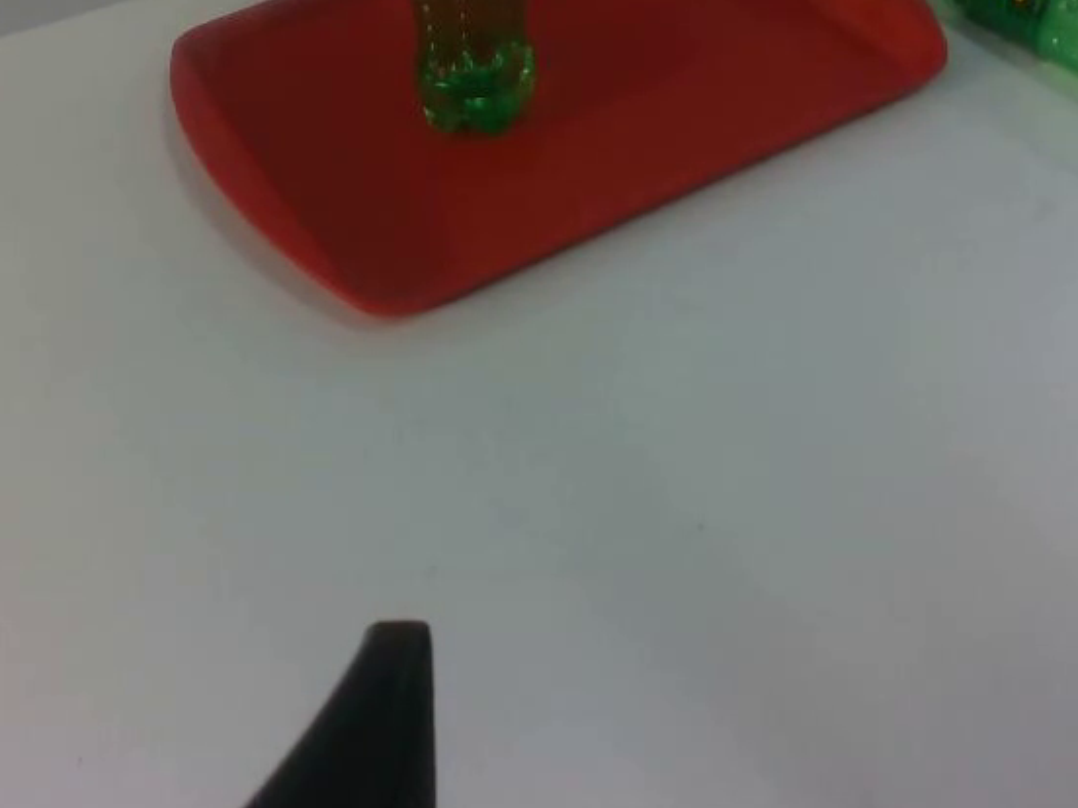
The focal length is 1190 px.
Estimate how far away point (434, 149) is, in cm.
61.2
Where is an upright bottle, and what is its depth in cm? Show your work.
Location: (471, 2)
Opposite edges: (413, 9), (526, 5)
Apparent size = √((526 − 413)² + (9 − 5)²) = 113 px
True size ≈ 5.4 cm
Distance = focal length × true size ÷ apparent size = 1190 × 5.4 ÷ 113 = 56.9 cm
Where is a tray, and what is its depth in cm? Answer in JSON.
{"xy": [713, 59], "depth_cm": 64.8}
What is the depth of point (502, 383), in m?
0.515
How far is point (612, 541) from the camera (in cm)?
46.1
